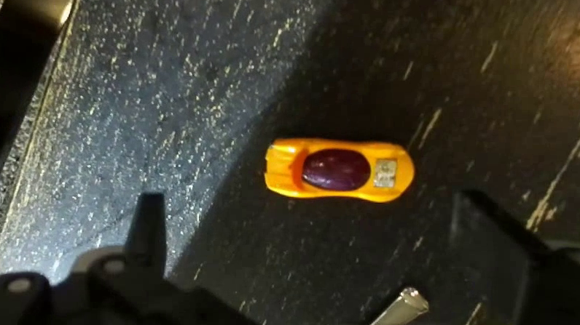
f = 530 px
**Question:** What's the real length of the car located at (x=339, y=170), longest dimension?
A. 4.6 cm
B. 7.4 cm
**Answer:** B

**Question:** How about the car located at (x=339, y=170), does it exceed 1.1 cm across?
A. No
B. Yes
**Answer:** B

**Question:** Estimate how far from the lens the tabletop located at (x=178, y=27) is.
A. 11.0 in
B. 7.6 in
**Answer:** A

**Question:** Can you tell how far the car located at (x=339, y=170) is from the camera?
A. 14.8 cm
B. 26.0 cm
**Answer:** B

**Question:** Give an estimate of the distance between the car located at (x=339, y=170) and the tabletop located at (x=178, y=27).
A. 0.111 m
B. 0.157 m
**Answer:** A

